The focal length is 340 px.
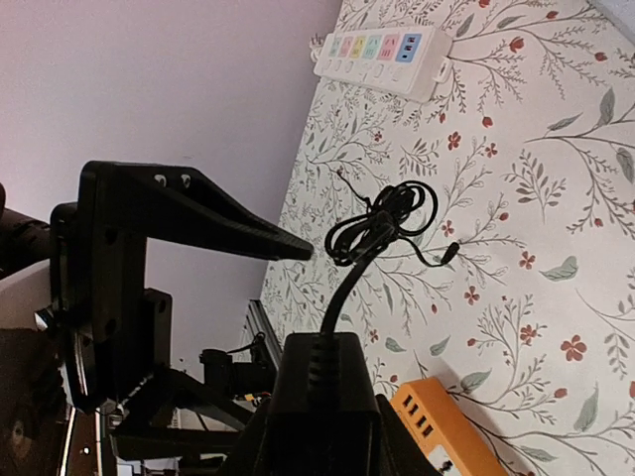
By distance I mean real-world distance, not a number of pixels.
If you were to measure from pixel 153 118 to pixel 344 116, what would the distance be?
36.5 cm

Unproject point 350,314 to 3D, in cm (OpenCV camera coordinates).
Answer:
(3.8, 9.2, 39.1)

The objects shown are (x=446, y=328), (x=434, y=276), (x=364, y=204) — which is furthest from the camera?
(x=364, y=204)

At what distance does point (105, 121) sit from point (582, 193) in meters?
0.699

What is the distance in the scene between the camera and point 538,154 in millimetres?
199

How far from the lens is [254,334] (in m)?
0.708

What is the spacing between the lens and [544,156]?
19.4 cm

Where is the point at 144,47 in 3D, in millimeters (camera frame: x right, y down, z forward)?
(-325, -353, 506)

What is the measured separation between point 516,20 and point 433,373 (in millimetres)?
311

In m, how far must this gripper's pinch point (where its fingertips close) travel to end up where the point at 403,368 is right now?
0.226

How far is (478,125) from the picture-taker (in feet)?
0.829

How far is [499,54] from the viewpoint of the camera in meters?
0.231

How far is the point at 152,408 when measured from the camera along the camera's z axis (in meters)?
0.143

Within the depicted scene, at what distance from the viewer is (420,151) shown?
320mm

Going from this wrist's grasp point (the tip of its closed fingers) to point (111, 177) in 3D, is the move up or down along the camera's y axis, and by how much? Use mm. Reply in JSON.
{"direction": "up", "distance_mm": 73}

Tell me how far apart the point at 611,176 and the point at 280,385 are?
21.1 centimetres

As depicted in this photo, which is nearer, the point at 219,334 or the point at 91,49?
the point at 91,49

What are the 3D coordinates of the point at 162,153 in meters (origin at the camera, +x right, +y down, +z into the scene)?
(-0.301, -0.160, 0.592)

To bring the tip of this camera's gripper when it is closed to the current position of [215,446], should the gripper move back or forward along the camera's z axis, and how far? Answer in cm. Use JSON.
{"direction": "forward", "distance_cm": 3.7}

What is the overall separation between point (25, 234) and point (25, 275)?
0.035m

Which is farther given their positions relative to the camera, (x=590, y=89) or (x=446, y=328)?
(x=446, y=328)

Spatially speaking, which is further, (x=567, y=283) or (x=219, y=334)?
(x=219, y=334)

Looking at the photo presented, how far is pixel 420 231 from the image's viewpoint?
30.2cm

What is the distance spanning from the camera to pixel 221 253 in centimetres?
71.1

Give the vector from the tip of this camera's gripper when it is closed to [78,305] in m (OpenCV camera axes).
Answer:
(-0.094, -0.026, 0.013)

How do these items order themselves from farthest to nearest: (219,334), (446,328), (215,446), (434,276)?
(219,334) > (434,276) > (446,328) > (215,446)

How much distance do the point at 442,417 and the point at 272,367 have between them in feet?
1.388
